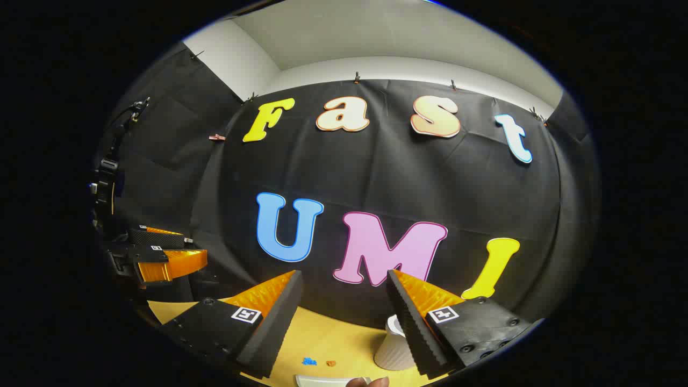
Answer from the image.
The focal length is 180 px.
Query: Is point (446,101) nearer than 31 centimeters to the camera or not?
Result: no
